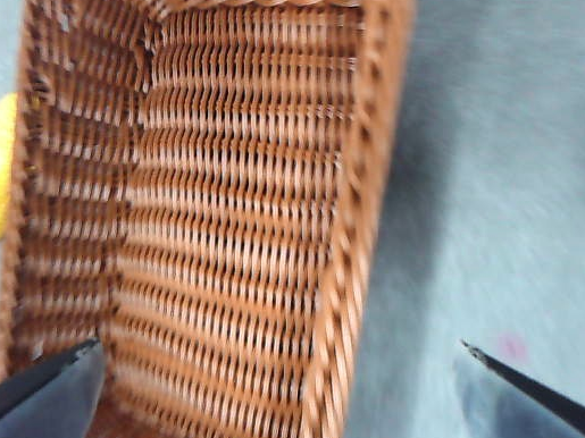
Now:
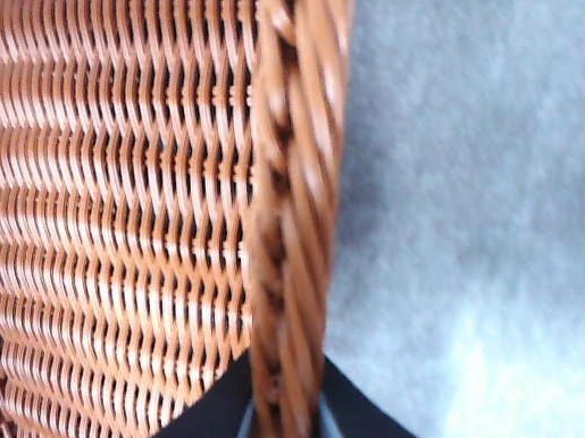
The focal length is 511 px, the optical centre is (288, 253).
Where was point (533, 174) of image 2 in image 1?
[482, 156]
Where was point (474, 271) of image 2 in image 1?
[451, 218]
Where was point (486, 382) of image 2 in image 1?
[463, 291]
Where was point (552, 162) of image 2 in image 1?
[492, 148]
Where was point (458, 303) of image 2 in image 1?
[443, 240]
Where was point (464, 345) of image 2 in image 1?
[447, 267]
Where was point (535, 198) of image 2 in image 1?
[484, 170]
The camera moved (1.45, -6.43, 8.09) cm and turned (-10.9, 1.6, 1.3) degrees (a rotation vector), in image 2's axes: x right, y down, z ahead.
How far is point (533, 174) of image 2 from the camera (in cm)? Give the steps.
In image 1: (482, 156)
Lens distortion: small
Corrected for the turn = (482, 156) rotated by (10.9, -1.6, -1.3) degrees = (473, 47)
Shift in y = 47 - 174 = -127 px
Pixels from centre = 47 - 253 = -206 px
Depth = (focal length * move down - pixels from centre * move ahead) / shift = (511 * (-6.43) - (-206) * 8.09) / (-127) = (-3285.73 - (-1666.54)) / (-127) = -1619.19 / (-127) = 12.7 cm
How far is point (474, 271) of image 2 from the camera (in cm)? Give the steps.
In image 1: (451, 218)
Lens distortion: small
Corrected for the turn = (451, 218) rotated by (10.9, -1.6, -1.3) degrees = (438, 115)
Shift in y = 115 - 271 = -156 px
Pixels from centre = 115 - 253 = -138 px
Depth = (focal length * move down - pixels from centre * move ahead) / shift = (511 * (-6.43) - (-138) * 8.09) / (-156) = (-3285.73 - (-1116.42)) / (-156) = -2169.31 / (-156) = 13.9 cm
